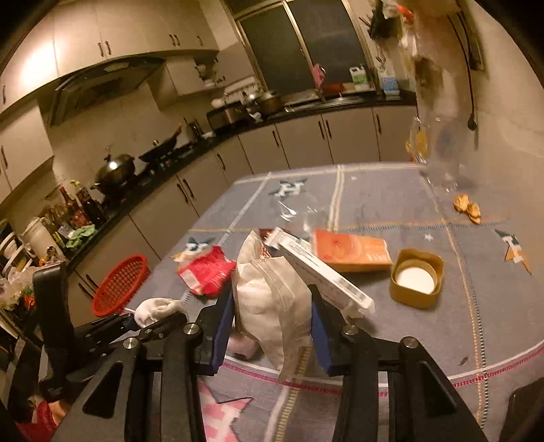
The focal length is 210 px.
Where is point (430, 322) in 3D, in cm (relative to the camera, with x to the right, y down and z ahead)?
(17.9, 9.6, 16.2)

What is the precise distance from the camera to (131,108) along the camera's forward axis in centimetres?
118.8

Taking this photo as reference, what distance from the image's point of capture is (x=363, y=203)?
365 mm

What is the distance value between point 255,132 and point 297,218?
140.5cm

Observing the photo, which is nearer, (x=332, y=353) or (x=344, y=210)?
(x=332, y=353)

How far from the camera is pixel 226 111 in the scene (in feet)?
4.82

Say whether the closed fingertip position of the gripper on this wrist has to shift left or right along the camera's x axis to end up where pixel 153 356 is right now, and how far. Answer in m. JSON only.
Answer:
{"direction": "left", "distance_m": 0.045}

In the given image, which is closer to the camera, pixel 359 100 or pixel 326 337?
pixel 326 337

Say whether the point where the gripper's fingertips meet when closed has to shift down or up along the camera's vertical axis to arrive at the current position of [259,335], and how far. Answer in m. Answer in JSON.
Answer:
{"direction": "down", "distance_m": 0.020}

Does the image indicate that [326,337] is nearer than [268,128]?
Yes

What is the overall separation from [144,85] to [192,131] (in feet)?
2.35

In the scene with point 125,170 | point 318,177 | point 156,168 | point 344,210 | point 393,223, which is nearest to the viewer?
point 393,223

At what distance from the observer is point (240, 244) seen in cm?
38.7

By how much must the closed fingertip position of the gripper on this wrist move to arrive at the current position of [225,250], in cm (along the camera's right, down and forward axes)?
(-8.0, -0.8, 25.6)

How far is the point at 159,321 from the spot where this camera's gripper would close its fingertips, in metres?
0.12

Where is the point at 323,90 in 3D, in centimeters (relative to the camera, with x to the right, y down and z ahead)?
(48.2, -126.7, 147.0)

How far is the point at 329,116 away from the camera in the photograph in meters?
1.24

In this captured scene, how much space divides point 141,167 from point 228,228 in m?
1.41

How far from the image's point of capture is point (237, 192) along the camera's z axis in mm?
588

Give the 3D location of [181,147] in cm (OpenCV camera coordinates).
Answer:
(-79.8, -80.2, 167.2)

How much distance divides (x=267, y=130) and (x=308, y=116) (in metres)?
0.35

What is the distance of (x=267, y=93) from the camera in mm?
1566

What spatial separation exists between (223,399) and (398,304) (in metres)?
0.22

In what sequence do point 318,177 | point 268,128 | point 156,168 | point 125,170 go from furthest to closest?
point 268,128 > point 156,168 > point 125,170 > point 318,177

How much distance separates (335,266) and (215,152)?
1.41m

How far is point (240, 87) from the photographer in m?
1.76

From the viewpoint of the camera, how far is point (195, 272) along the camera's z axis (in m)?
0.32
